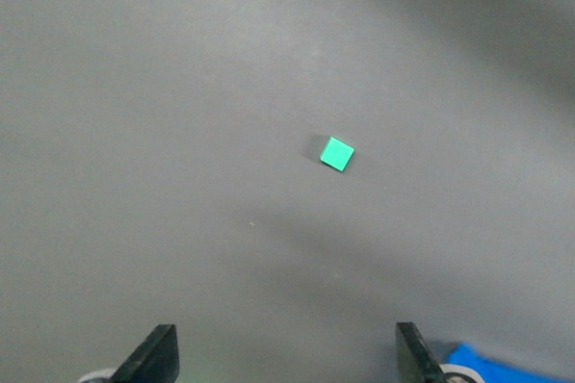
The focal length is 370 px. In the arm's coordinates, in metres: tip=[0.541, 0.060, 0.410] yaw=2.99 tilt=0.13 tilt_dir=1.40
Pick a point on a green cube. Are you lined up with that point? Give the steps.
Green cube: pixel (337, 154)
Where the gripper would land: (304, 188)
Offset right in the picture ≈ 0.047 m
Offset up in the picture ≈ 0.054 m
Picture right, in the arm's axes = (cos(yaw), sin(yaw)) = (cos(2.99), sin(2.99)) = (-0.989, 0.151)
Picture up, in the arm's axes = (-sin(yaw), cos(yaw)) = (-0.151, -0.989)
Move = offset right × picture right + offset up × picture up = 0.047 × (-0.989, 0.151) + 0.054 × (-0.151, -0.989) = (-0.055, -0.046) m
Goal = tip + move = (0.541, 0.060) + (-0.055, -0.046) = (0.486, 0.014) m
Distance to move = √((-0.055)² + (-0.046)²) = 0.072 m
Lined up (within 0.02 m)? 0.072 ≥ 0.02, so no
